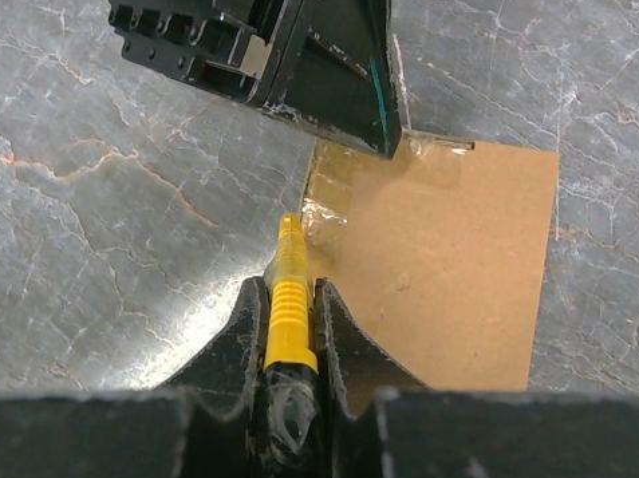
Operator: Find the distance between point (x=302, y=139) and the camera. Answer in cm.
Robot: 29.4 cm
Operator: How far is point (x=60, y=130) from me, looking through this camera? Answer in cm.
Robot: 30.8 cm
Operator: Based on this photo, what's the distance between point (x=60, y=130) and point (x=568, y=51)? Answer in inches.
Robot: 11.6 in
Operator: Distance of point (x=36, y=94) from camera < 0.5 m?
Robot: Yes
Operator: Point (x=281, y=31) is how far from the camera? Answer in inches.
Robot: 5.2 in
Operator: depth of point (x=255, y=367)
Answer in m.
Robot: 0.089 m
